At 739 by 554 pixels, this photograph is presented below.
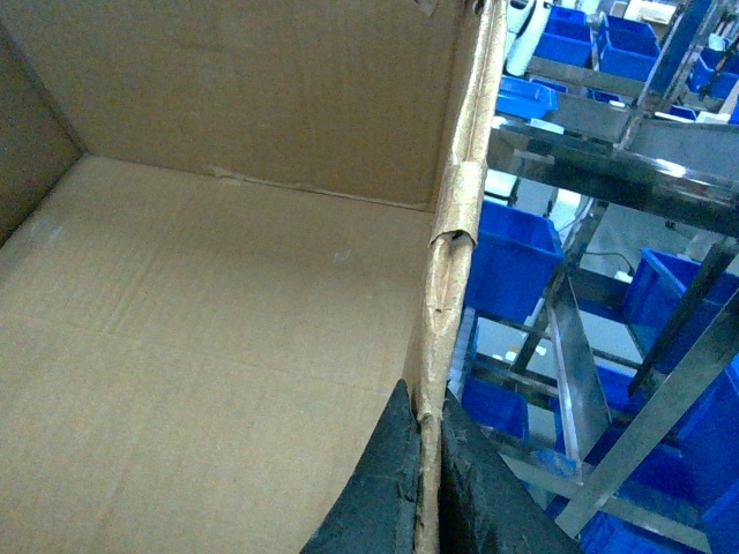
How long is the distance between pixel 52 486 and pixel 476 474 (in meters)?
0.257

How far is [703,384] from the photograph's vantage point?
1.514ft

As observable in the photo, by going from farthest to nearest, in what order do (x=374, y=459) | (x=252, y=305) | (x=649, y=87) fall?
(x=649, y=87), (x=252, y=305), (x=374, y=459)

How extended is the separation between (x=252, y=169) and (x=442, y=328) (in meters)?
0.293

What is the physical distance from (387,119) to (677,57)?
871 millimetres

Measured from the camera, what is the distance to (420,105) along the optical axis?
0.269 m

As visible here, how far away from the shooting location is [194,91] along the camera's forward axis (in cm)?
29.3

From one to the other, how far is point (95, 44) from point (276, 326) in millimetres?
202

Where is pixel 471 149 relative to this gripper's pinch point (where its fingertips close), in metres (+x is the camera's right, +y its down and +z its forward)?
(0.013, -0.056, 0.009)

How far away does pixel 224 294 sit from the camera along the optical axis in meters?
0.303

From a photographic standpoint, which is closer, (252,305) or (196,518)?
(196,518)

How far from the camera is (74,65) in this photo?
0.969 ft

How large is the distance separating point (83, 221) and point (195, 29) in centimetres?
16.8

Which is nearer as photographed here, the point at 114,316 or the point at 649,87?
the point at 114,316

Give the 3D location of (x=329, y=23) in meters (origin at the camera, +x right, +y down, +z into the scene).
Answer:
(-0.025, -0.137, 0.239)

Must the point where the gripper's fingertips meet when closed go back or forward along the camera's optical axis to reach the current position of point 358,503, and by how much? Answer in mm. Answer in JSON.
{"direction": "back", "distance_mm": 35}

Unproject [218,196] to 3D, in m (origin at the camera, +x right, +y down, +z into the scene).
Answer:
(-0.120, -0.068, 0.349)

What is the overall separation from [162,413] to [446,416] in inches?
8.93

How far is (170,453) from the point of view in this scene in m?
0.246

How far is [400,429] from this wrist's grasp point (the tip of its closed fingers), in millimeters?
24

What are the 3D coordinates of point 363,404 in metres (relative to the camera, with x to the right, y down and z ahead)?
(-0.008, 0.067, 0.263)

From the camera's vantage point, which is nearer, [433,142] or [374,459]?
[374,459]

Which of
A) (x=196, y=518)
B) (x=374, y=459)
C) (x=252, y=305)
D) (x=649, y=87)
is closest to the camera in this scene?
(x=374, y=459)

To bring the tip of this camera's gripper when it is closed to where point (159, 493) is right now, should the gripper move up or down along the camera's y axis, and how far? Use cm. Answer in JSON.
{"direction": "down", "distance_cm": 8.3}

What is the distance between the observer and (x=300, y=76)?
268mm

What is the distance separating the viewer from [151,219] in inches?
13.28

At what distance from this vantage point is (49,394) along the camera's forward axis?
10.36 inches
